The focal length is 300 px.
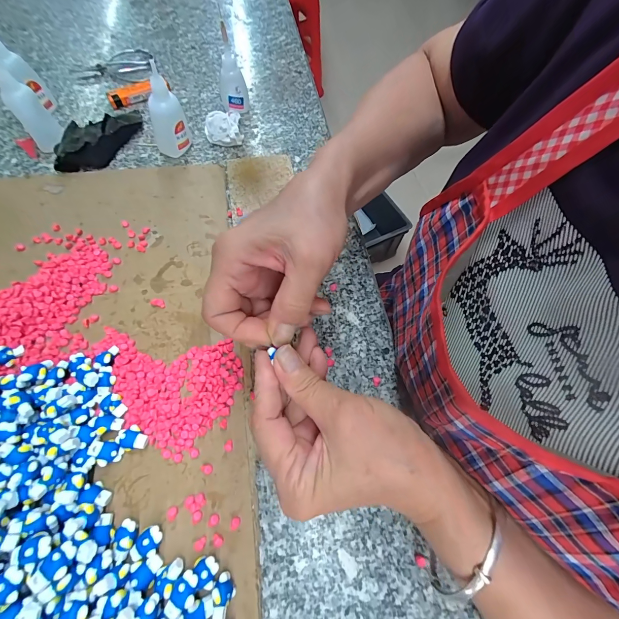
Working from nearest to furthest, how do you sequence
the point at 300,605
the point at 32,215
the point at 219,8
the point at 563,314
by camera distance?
the point at 563,314 → the point at 300,605 → the point at 32,215 → the point at 219,8

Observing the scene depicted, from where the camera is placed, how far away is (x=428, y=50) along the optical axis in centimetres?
27.3

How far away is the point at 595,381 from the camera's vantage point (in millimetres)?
131

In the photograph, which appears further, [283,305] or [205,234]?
[205,234]

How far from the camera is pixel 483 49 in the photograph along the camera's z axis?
0.718 feet

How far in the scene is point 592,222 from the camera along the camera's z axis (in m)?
0.136

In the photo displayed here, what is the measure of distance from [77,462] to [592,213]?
0.334 meters

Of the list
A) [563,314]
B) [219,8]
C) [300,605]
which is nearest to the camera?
[563,314]

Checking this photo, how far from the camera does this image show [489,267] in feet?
0.598

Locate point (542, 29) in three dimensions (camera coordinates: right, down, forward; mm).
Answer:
(141, -170, 181)

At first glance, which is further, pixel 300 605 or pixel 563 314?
pixel 300 605

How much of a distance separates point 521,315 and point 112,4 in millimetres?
791

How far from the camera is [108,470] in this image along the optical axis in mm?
216

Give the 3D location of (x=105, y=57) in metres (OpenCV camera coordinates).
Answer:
(-0.307, -0.379, 0.447)

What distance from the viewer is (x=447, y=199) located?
0.684 feet

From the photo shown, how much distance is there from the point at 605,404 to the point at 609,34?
17.0 cm

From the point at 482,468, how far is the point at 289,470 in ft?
0.346

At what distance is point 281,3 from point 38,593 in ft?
2.746

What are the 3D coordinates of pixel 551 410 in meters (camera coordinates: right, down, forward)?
(0.114, 0.047, 0.140)

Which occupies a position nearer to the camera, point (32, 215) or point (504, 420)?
point (504, 420)

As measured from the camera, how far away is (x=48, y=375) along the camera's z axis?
0.226 meters

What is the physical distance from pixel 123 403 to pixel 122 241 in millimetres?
164

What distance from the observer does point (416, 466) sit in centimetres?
14.9
